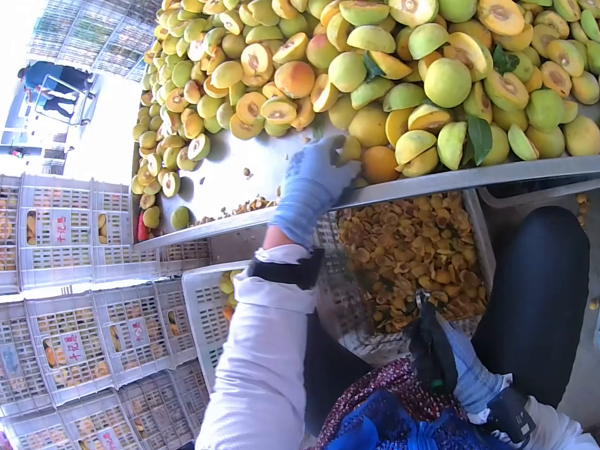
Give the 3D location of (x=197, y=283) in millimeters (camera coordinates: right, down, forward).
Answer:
(-346, 188, 875)

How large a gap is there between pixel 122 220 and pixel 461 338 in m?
0.996

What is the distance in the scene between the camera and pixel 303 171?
12.89 inches

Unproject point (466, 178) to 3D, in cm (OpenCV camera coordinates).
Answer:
(19.4, -5.8, 28.7)

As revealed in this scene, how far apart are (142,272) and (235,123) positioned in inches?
28.32

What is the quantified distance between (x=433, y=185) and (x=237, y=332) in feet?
0.926

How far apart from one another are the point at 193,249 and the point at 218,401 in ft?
3.113

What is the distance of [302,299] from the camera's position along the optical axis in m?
0.302

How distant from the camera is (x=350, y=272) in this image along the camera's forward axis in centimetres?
69.8

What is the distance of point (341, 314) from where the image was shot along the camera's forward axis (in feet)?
1.997

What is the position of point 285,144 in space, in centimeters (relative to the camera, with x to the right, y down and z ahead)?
(-2.9, -14.2, 48.4)

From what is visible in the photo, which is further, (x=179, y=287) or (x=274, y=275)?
(x=179, y=287)

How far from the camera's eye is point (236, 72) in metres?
0.435

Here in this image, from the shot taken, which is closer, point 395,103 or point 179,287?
point 395,103

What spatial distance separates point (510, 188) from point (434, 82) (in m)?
0.446

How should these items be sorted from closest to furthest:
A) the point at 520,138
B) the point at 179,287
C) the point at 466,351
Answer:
1. the point at 520,138
2. the point at 466,351
3. the point at 179,287

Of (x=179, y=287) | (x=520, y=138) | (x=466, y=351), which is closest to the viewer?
(x=520, y=138)

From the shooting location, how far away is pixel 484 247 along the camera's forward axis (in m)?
0.400

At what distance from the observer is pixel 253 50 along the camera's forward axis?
0.404 m

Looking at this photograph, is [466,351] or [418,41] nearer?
[418,41]

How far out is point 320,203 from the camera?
0.319 metres

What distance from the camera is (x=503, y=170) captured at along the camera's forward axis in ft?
0.861

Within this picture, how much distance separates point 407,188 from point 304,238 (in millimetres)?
140
